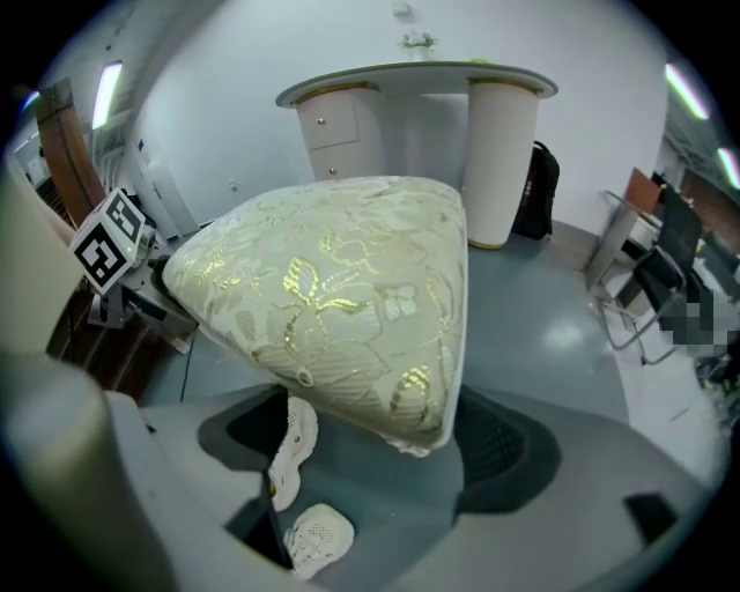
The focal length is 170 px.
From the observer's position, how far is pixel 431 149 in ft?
1.491

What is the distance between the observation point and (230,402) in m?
0.049

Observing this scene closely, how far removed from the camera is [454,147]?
16.37 inches

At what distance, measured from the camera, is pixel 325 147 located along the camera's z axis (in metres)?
0.649

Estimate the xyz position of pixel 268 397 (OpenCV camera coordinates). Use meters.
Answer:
(-0.041, 0.040, 0.058)

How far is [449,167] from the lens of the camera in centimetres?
48.3

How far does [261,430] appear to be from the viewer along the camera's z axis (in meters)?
0.054

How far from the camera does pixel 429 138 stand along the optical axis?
422 millimetres

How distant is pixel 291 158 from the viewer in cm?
113.4

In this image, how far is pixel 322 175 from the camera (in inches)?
29.89
